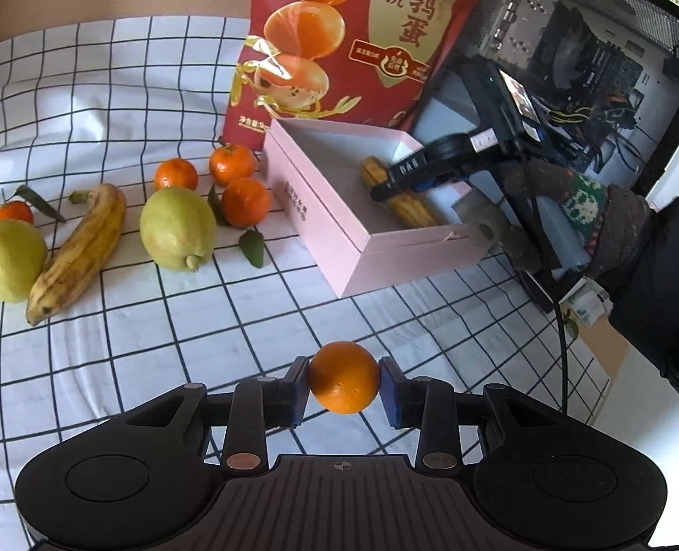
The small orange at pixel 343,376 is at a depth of 131 millimeters.
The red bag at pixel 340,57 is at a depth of 318 millimeters.
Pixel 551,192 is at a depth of 211 millimeters.
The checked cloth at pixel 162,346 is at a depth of 193 millimeters.
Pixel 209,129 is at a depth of 368 millimeters.
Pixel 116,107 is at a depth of 272 millimeters.
